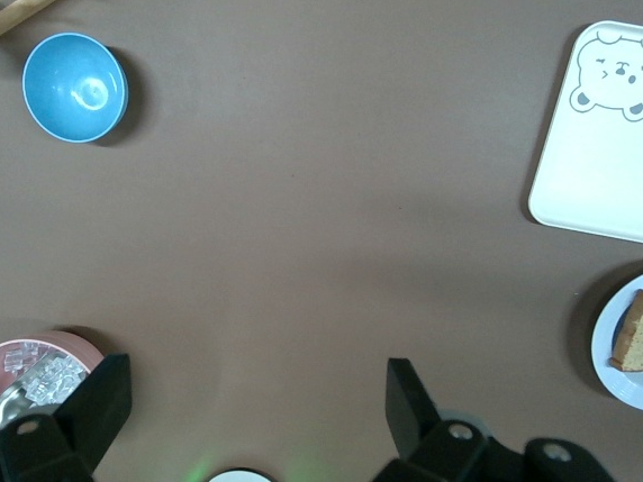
Is there more horizontal room between the blue bowl seen at (74,80) and the right edge of the photo than between it and the left edge?
a) yes
b) no
-> a
To drag the blue bowl seen at (74,80) toward the middle of the image, which side of it do you hold, left or right?
a) left
b) right
-> b
